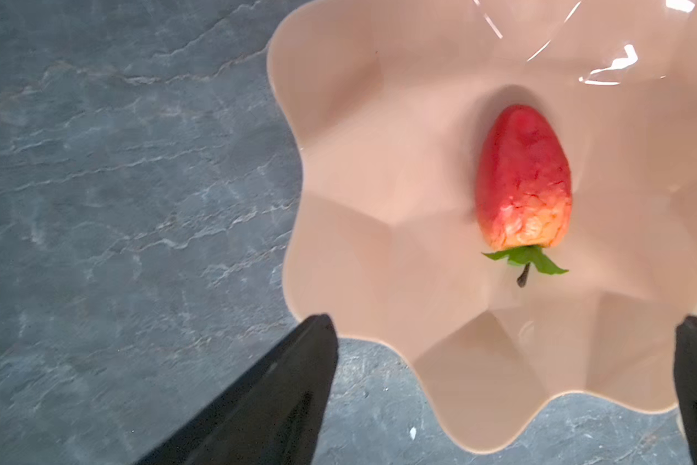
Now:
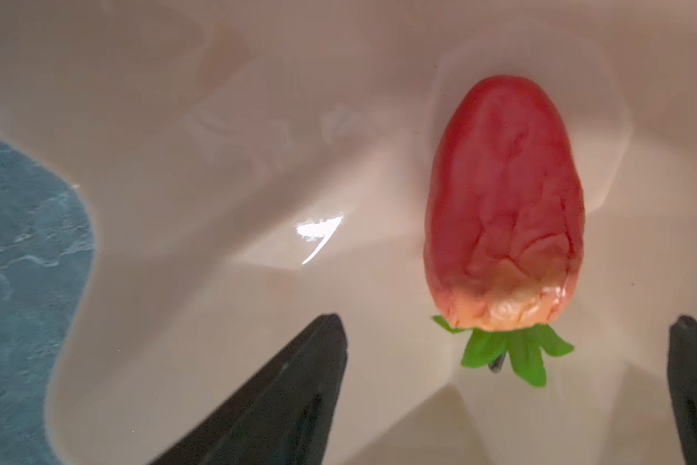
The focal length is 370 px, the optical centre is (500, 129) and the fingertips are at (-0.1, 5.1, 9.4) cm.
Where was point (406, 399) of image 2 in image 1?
[462, 316]
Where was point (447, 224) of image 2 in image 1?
[497, 181]
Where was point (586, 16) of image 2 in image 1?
[562, 74]
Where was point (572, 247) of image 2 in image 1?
[567, 193]
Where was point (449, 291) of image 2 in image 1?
[500, 221]
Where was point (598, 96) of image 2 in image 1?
[572, 117]
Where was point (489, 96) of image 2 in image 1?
[514, 113]
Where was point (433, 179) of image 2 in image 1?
[482, 163]
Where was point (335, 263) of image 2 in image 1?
[415, 225]
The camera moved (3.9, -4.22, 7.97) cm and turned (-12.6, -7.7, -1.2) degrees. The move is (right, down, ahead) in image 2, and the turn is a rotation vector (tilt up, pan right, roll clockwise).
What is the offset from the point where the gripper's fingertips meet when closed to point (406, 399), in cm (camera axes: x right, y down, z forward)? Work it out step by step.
In image 1: (462, 316)
Lens distortion: small
Without the rotation = (462, 316) rotated by (12.6, 7.7, 1.2) degrees = (510, 222)
Disparity in y = 222 − 399 = -177 px
Pixels from centre = 222 − 129 = 93 px
Depth = (focal length × move down − pixels from centre × move ahead) ÷ disparity = (370 × (-4.22) − 93 × 7.97) ÷ (-177) = (-1561.4 − 741.21) ÷ (-177) = -2302.61 ÷ (-177) = 13.0 cm
Right of the camera ≈ -3.3 cm
Down from the camera ≈ 8.9 cm
From the fingertips = (right, down, depth) − fingertips = (-3.3, 8.9, 13.0) − (-0.1, 5.1, 9.4) = (-3.2, 3.8, 3.6) cm
Between the fingers? no
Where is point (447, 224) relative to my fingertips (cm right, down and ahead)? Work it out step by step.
In image 1: (497, 181)
Lens distortion: small
Without the rotation = (497, 181) rotated by (12.6, 7.7, 1.2) degrees = (547, 100)
Disparity in y = 100 − 224 = -124 px
Pixels from centre = 100 − 129 = -29 px
Depth = (focal length × move down − pixels from centre × move ahead) ÷ disparity = (370 × (-4.22) − (-29) × 7.97) ÷ (-124) = (-1561.4 − (-231.13)) ÷ (-124) = -1330.27 ÷ (-124) = 10.7 cm
Right of the camera ≈ -1.5 cm
Down from the camera ≈ 2.6 cm
From the fingertips = (right, down, depth) − fingertips = (-1.5, 2.6, 10.7) − (-0.1, 5.1, 9.4) = (-1.4, -2.5, 1.3) cm
Between the fingers? no
